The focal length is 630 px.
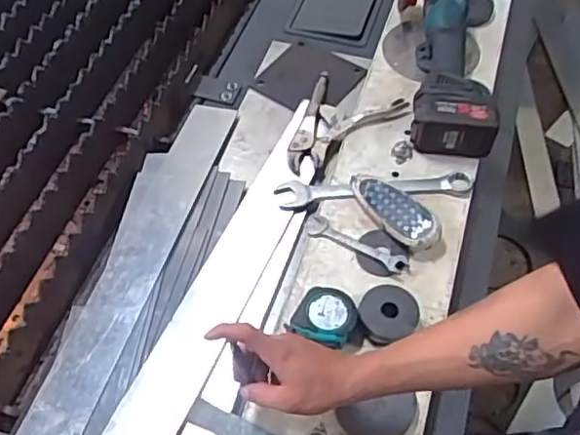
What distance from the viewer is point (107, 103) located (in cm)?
110.3

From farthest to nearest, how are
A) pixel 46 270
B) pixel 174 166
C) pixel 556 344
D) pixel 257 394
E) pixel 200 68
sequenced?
pixel 200 68 → pixel 174 166 → pixel 46 270 → pixel 257 394 → pixel 556 344

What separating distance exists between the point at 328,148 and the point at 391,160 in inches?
3.91

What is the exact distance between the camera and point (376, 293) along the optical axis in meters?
0.798

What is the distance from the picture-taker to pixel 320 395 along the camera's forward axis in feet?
2.066

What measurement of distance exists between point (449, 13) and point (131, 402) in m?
0.762

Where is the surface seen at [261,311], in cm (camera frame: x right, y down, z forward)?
(-3.9, 12.8, 85.5)

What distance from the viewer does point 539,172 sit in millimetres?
1871

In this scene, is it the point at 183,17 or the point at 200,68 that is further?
the point at 183,17

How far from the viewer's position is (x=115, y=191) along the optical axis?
98.4 cm

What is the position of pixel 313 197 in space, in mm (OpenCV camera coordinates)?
(35, -30, 934)

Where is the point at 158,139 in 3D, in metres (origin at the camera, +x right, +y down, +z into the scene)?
(-0.233, -0.137, 1.107)

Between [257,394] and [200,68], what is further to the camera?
[200,68]

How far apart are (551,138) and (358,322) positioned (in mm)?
1419

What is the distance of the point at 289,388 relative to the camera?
2.096 feet

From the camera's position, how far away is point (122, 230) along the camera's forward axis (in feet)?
3.036

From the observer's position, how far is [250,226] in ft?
3.018

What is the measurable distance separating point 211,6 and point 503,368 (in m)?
0.955

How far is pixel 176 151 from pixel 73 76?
30.0 cm

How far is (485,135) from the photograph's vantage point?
0.912m

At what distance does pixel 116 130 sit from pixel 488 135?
0.620 metres

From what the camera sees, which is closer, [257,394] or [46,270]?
[257,394]

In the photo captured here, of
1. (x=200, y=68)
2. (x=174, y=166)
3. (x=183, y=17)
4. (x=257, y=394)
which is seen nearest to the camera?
(x=257, y=394)
